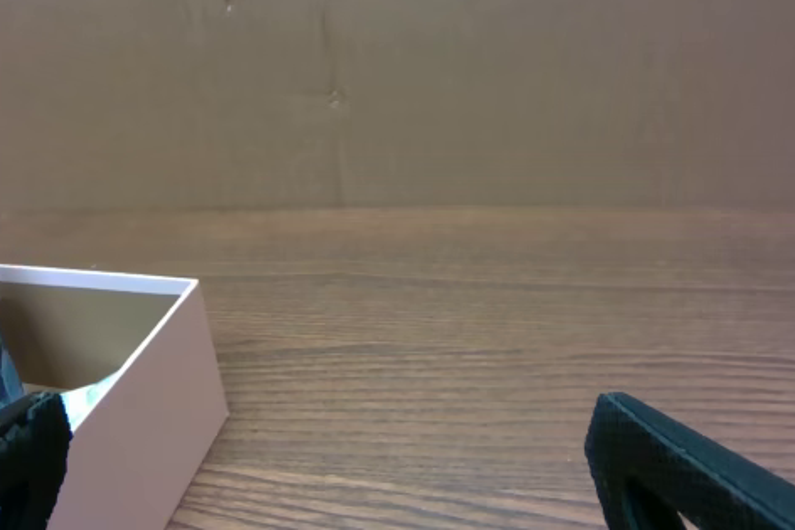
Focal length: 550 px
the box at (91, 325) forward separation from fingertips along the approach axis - 0.22 m
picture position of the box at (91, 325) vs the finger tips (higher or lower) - higher
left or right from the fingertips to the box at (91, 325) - left
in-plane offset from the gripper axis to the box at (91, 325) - left by 0.15 m and down by 0.13 m
